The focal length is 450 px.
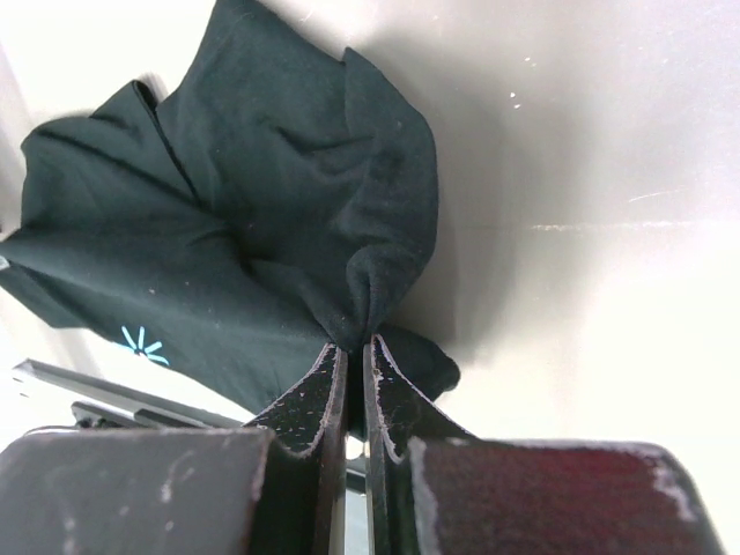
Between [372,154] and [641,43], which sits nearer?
[641,43]

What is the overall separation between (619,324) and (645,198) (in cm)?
6.1

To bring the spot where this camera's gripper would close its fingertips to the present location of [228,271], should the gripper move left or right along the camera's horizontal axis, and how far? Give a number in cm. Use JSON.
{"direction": "left", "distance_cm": 8.1}

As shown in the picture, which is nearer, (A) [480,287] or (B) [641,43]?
(B) [641,43]

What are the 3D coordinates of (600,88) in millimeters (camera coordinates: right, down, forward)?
(93, -78, 182)

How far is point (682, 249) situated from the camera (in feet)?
0.618

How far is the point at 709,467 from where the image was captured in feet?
0.715

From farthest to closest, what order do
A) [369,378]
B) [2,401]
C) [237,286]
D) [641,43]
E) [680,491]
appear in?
[2,401], [237,286], [641,43], [369,378], [680,491]

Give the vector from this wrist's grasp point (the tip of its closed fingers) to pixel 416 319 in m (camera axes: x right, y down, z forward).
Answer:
(0.032, 0.003, 0.125)

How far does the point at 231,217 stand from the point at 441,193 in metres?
0.140

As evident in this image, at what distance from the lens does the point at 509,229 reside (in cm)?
22.4

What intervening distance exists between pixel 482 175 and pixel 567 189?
0.129 ft

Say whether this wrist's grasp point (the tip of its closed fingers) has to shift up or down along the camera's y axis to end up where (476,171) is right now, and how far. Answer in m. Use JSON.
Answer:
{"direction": "up", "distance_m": 0.074}

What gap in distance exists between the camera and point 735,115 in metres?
0.164

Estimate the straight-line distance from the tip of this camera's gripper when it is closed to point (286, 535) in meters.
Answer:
0.111

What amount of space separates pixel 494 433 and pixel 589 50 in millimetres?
210

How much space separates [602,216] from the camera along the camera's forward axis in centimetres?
20.0

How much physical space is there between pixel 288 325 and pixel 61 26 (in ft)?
1.001

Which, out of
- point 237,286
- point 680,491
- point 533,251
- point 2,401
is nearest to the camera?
point 680,491

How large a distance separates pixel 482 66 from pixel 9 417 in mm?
901

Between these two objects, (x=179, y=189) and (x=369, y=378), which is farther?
(x=179, y=189)

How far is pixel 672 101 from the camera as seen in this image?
17.1cm

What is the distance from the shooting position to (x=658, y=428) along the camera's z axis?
0.733 feet

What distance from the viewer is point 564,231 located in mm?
210

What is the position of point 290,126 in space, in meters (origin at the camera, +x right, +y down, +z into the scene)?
(-0.044, -0.086, 0.251)

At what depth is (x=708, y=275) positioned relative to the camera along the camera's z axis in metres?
0.187

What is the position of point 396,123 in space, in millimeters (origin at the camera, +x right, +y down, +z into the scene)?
(13, -77, 220)
